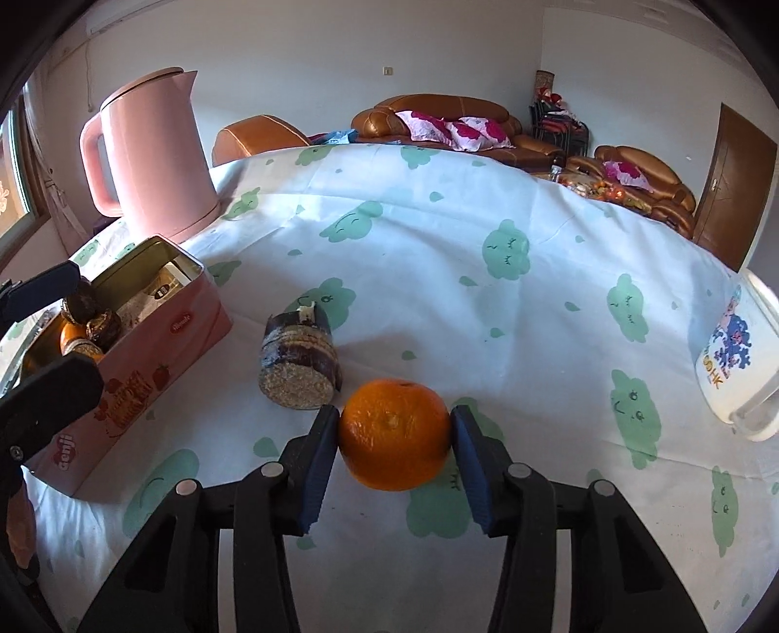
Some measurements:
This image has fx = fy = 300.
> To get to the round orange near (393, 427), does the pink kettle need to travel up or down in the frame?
down
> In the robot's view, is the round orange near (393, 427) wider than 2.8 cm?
yep
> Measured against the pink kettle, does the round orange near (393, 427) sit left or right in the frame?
right
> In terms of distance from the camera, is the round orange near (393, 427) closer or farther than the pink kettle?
closer
